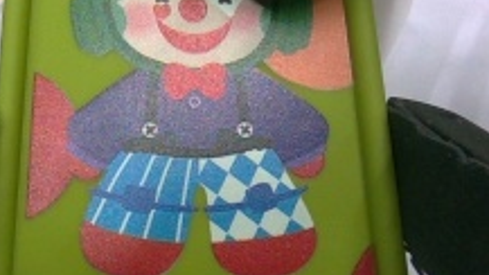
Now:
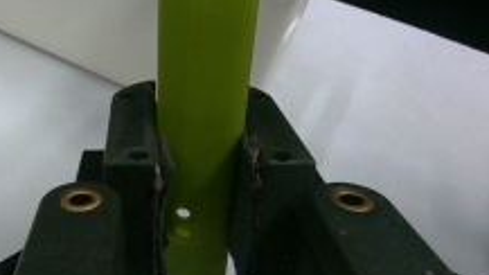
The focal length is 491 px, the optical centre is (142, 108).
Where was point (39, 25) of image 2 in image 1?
hidden
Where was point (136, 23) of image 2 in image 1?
hidden
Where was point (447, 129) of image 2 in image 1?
out of view
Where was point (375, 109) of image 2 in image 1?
out of view
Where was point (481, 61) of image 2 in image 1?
out of view
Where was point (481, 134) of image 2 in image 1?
out of view
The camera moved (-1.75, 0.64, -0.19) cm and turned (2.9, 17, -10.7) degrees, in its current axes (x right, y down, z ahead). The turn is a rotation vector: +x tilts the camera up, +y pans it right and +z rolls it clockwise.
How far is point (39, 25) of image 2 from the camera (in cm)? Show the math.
Match in image 1: hidden, so can't triangulate
Estimated depth ≈ 30.9 cm
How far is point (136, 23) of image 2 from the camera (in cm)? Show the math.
Match in image 1: hidden, so can't triangulate
Estimated depth ≈ 26.8 cm
